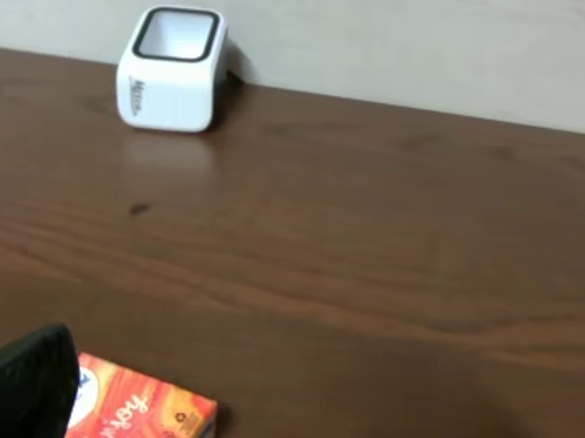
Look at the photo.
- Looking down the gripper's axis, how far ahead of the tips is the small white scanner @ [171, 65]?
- 0.408 m
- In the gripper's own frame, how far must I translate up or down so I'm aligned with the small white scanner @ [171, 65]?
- down by 0.038 m
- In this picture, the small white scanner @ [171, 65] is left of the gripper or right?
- left
